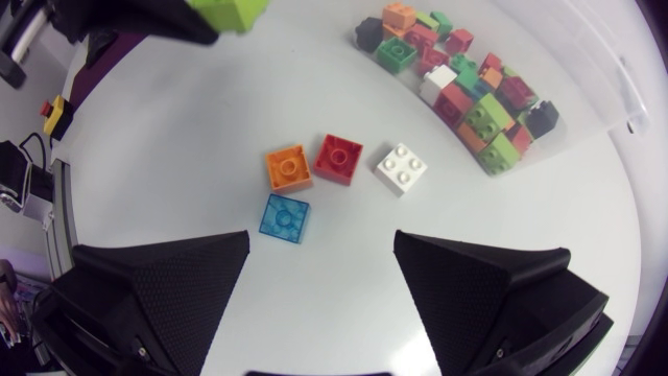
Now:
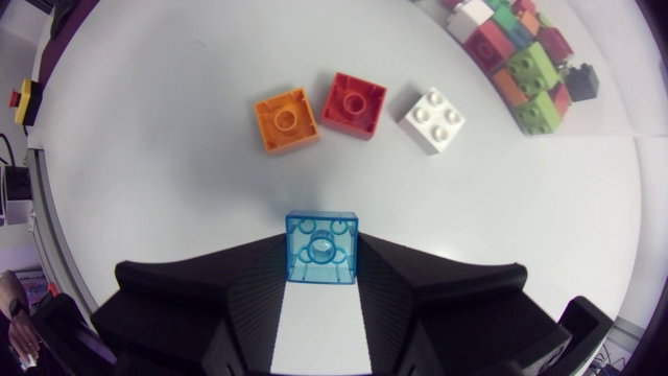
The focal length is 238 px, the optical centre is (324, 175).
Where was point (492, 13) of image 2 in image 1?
[455, 76]
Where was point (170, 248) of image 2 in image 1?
hidden
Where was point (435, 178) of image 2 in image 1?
[404, 215]
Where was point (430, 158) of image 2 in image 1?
[399, 199]
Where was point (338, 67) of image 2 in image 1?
[329, 130]
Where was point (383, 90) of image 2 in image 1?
[360, 146]
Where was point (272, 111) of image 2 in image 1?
[279, 161]
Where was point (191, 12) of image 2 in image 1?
[219, 75]
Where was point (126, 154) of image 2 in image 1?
[156, 181]
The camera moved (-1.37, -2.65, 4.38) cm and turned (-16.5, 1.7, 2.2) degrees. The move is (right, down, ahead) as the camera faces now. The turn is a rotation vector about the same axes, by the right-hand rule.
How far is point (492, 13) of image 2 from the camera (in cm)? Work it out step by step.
In image 1: (455, 76)
Lens distortion: too large to triangulate
Depth ~ 11.9 cm
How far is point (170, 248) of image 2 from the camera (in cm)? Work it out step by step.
In image 1: hidden, so can't triangulate
Depth ~ 15.3 cm
